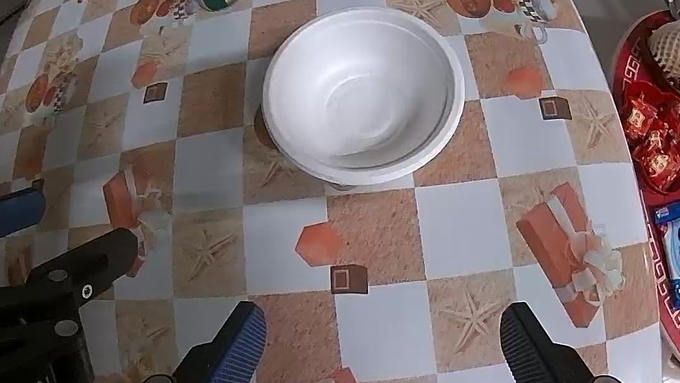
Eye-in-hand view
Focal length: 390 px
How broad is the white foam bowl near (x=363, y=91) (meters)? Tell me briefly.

I'd put it at 0.131 meters.

